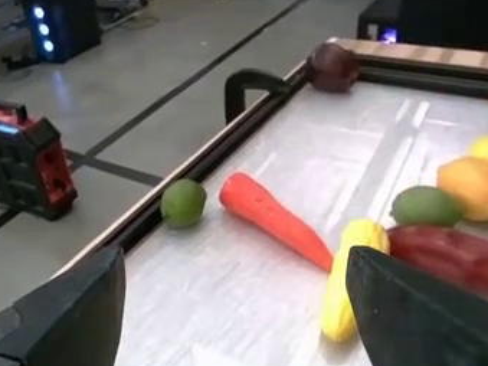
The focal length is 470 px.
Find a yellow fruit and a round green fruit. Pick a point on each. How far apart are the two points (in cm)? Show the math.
Yellow fruit: at (471, 179), depth ≈ 43.8 cm
Round green fruit: at (183, 199), depth ≈ 48.0 cm
Difference in the image plane ≈ 27.4 cm
Depth difference = 48.0 - 43.8 = 4.2 cm
Distance = sqrt(difference in the image plane^2 + depth difference^2) = sqrt(27.4^2 + 4.2^2) = 27.7 cm
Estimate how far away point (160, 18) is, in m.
3.939
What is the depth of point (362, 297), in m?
0.098
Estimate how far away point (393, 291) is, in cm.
8.5
